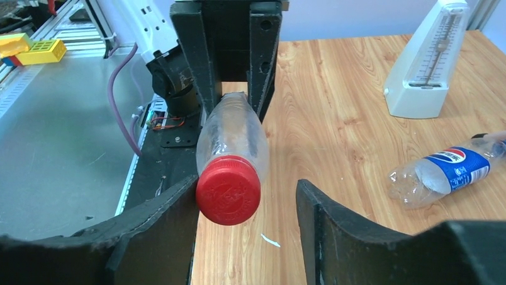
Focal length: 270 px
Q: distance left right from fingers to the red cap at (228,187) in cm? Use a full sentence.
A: The side offset from the fingertips to the red cap at (228,187) works out to 0.8cm to the left.
